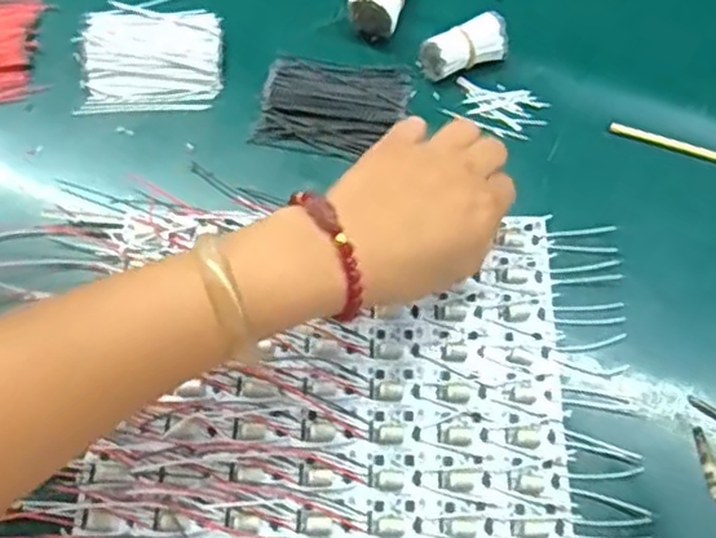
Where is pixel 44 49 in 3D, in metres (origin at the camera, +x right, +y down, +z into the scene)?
(-0.203, -0.142, 0.508)

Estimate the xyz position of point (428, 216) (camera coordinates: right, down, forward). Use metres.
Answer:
(0.032, -0.024, 0.362)

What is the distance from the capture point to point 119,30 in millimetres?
505

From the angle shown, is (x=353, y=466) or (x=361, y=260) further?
(x=353, y=466)

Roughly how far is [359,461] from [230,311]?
12.4cm

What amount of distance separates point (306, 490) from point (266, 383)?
0.059 metres

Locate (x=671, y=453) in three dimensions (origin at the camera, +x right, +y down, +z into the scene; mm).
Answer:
(161, 94, 404)

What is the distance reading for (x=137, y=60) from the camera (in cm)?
49.7

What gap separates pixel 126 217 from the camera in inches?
18.00

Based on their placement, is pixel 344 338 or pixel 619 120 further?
pixel 619 120

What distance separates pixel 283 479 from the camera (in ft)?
1.302

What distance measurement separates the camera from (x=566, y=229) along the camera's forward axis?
45.5 cm

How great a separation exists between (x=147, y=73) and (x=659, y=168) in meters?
0.320

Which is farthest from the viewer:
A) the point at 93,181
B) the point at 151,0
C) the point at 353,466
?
the point at 151,0

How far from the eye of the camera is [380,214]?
1.152 ft

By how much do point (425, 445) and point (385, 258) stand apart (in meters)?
0.115

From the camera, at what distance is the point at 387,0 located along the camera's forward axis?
49.3 cm

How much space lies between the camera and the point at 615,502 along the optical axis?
395 mm

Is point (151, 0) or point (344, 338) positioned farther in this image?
point (151, 0)

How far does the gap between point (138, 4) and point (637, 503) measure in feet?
1.413

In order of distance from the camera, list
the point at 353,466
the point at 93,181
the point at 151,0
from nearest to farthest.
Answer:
the point at 353,466, the point at 93,181, the point at 151,0

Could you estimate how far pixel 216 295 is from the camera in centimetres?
32.3

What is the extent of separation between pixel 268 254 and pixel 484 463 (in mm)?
164
